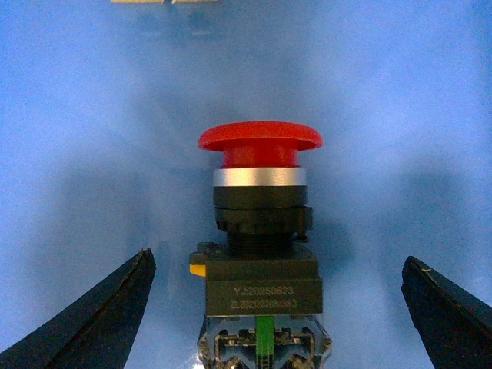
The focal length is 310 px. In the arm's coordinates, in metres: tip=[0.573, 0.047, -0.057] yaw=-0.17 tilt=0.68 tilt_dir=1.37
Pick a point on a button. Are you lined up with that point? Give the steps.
Button: at (260, 230)
Where the gripper would land if lowered straight down: (272, 253)
Error right in the image ≈ -0.005 m
Error up in the image ≈ 0.008 m
Image right, in the arm's axes = (cos(yaw), sin(yaw)) = (cos(-0.17), sin(-0.17)) = (0.986, -0.169)
Image up, in the arm's axes = (-sin(yaw), cos(yaw)) = (0.169, 0.986)
Move = error right * image right + error up * image up = -0.005 * (0.986, -0.169) + 0.008 * (0.169, 0.986) = (-0.004, 0.009) m
New position = tip + move = (0.573, 0.047) + (-0.004, 0.009) = (0.569, 0.056) m
Length of the move = sqrt((-0.004)^2 + 0.009^2) = 0.010 m
Lined up (within 0.02 m)? 0.010 < 0.02, so yes
